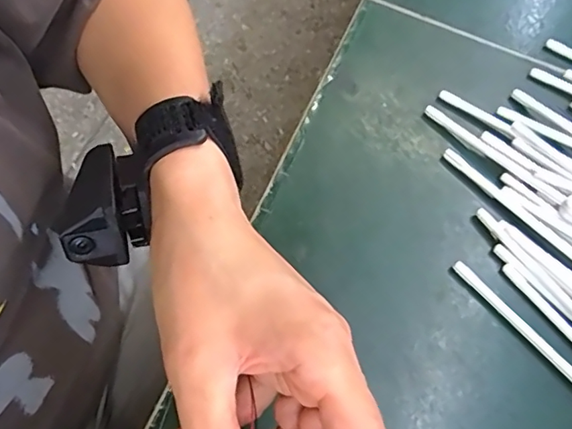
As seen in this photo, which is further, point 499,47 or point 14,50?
point 499,47

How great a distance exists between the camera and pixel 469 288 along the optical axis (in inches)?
11.82

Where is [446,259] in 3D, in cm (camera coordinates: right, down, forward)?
(9.4, 2.8, 30.9)

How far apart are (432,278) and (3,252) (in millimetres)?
240

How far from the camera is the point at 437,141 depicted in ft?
1.123

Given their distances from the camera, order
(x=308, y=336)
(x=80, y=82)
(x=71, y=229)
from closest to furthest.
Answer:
(x=308, y=336)
(x=71, y=229)
(x=80, y=82)

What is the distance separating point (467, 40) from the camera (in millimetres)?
385

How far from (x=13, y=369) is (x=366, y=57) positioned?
12.31 inches

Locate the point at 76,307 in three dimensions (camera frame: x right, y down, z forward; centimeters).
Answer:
(-14.7, 6.6, 34.6)

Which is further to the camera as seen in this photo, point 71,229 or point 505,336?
point 505,336

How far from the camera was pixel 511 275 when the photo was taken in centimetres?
30.5

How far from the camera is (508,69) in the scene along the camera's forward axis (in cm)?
37.7

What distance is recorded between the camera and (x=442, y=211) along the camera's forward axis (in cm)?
32.3

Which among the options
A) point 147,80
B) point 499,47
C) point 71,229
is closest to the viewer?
point 71,229

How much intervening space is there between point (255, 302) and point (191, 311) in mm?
24

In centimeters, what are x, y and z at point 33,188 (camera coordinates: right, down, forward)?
(-15.0, -1.5, 29.7)

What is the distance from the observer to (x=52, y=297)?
341 mm

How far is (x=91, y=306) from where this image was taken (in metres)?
0.351

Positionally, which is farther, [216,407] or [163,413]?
[163,413]

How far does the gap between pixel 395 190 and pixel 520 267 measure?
0.084 m

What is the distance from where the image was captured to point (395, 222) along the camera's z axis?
1.040 feet

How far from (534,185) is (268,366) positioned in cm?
22.6

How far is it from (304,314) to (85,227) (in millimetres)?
111
